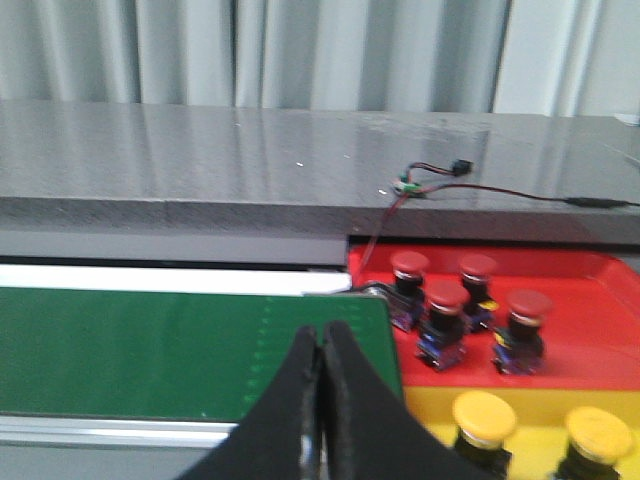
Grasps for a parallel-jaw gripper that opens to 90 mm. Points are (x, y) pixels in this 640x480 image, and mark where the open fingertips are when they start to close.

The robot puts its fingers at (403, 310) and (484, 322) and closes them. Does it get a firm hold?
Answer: Yes

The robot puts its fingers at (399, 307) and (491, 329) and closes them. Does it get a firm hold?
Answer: Yes

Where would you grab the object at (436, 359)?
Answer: [[411, 306], [477, 334]]

